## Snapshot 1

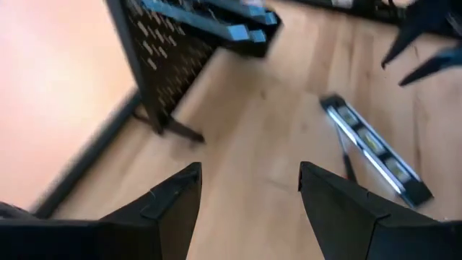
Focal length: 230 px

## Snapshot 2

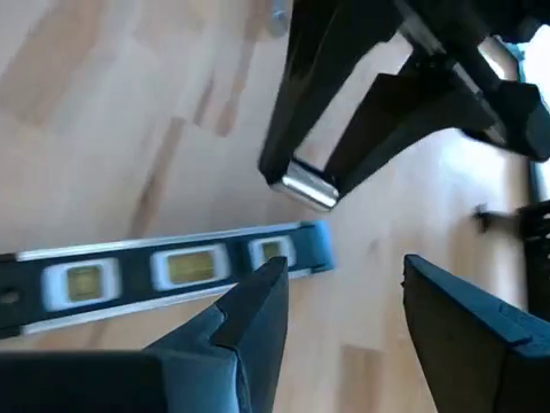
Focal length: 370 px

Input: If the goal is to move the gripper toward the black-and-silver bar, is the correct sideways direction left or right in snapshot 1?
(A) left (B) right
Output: (B) right
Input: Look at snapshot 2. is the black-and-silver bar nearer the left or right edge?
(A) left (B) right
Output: (A) left
